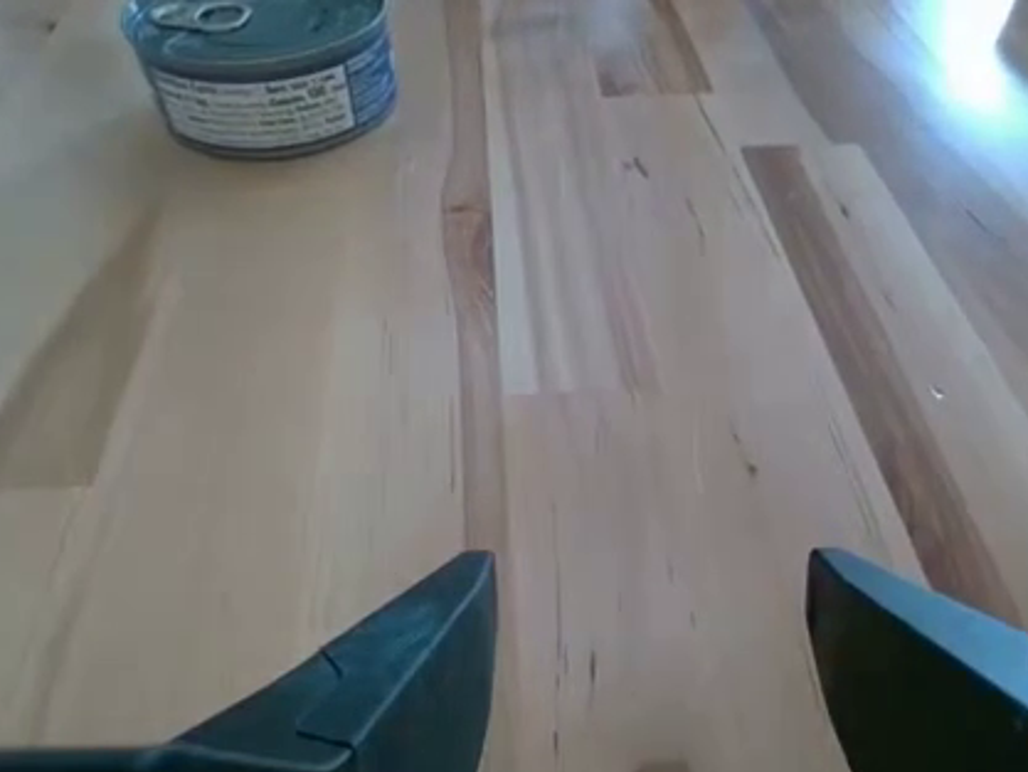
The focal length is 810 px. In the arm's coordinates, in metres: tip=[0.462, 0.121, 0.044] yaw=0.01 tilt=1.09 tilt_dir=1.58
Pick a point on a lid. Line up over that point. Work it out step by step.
Lid: at (213, 35)
Where the gripper would land: (646, 734)
Offset right in the image ≈ -0.134 m
Offset up in the image ≈ 0.211 m
Image right, in the arm's axes = (cos(yaw), sin(yaw)) = (cos(0.01), sin(0.01)) = (1.000, 0.010)
Image up, in the arm's axes = (-sin(yaw), cos(yaw)) = (-0.010, 1.000)
Move = offset right × image right + offset up × image up = -0.134 × (1.000, 0.010) + 0.211 × (-0.010, 1.000) = (-0.136, 0.210) m
New position = tip + move = (0.462, 0.121) + (-0.136, 0.210) = (0.326, 0.331) m
Distance to move = √((-0.136)² + 0.210²) = 0.250 m
Lined up to begin with (within 0.02 m)? 0.250 ≥ 0.02, so no
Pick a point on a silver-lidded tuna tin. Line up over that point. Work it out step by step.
Silver-lidded tuna tin: at (267, 70)
Where the gripper would land: (646, 734)
Offset right in the image ≈ -0.112 m
Offset up in the image ≈ 0.194 m
Image right, in the arm's axes = (cos(yaw), sin(yaw)) = (cos(0.01), sin(0.01)) = (1.000, 0.010)
Image up, in the arm's axes = (-sin(yaw), cos(yaw)) = (-0.010, 1.000)
Move = offset right × image right + offset up × image up = -0.112 × (1.000, 0.010) + 0.194 × (-0.010, 1.000) = (-0.114, 0.193) m
New position = tip + move = (0.462, 0.121) + (-0.114, 0.193) = (0.348, 0.314) m
Distance to move = √((-0.114)² + 0.193²) = 0.224 m
Lined up to begin with (within 0.02 m)? 0.224 ≥ 0.02, so no
